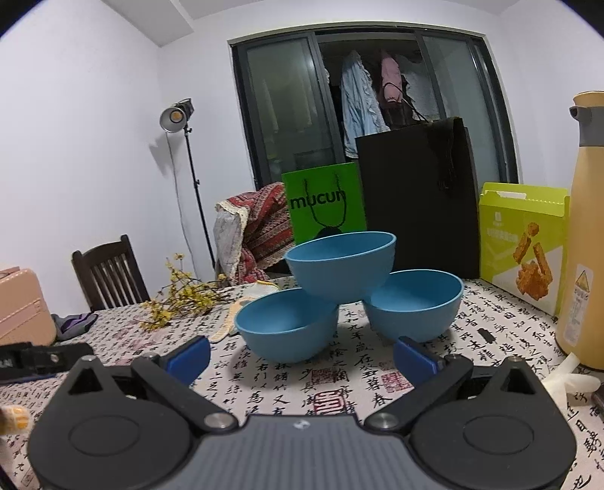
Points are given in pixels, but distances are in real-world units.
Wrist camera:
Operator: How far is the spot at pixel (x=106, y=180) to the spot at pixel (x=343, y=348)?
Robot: Roughly 1436 millimetres
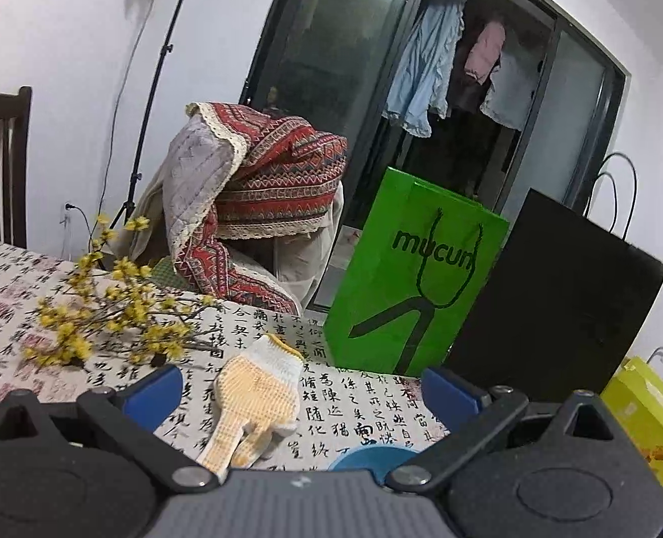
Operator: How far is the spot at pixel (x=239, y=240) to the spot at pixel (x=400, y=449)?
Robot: Roughly 919 millimetres
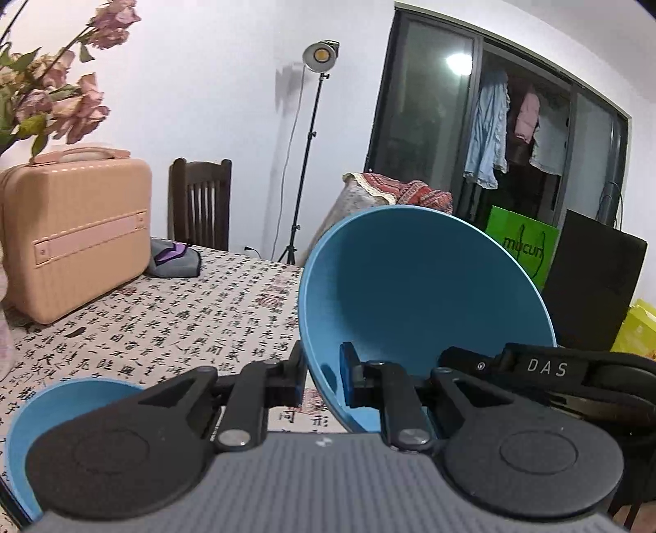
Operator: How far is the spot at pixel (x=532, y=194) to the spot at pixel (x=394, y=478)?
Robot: Roughly 3683 millimetres
